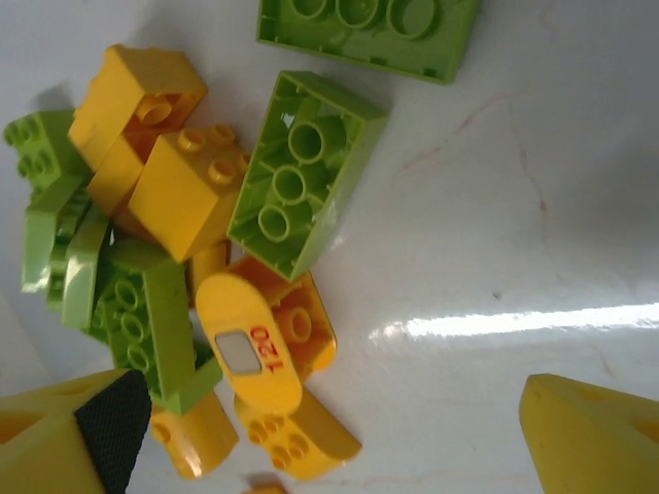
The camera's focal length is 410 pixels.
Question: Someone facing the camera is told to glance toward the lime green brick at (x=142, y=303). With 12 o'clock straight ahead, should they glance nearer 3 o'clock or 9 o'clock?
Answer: 3 o'clock

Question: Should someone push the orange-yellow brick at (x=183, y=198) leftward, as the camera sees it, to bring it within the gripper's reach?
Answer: no

